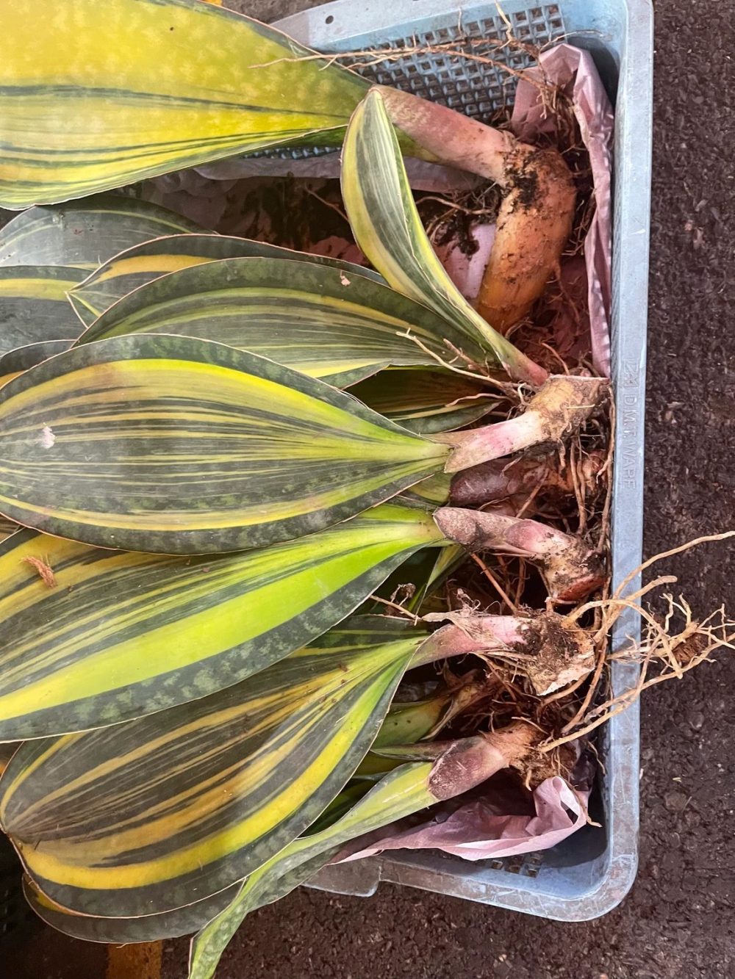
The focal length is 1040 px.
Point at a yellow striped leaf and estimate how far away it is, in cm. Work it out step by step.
Pixel: (214, 905)
Edge pixels: (84, 940), (449, 701)
Apparent size = √((449 - 84)² + (940 - 701)²) = 436 px
Actual size ≈ 17.4 cm
Depth = focal length × actual size / apparent size = 1040 × 17.4 / 436 = 41.5 cm
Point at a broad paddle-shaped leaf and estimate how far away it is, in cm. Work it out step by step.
Pixel: (289, 315)
Edge pixels: (104, 312), (481, 350)
Apparent size = √((481 - 104)² + (350 - 312)²) = 379 px
Actual size ≈ 14.6 cm
Depth = focal length × actual size / apparent size = 1040 × 14.6 / 379 = 40.1 cm
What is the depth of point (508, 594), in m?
0.445
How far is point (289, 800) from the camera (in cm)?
38.4
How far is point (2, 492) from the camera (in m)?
0.345
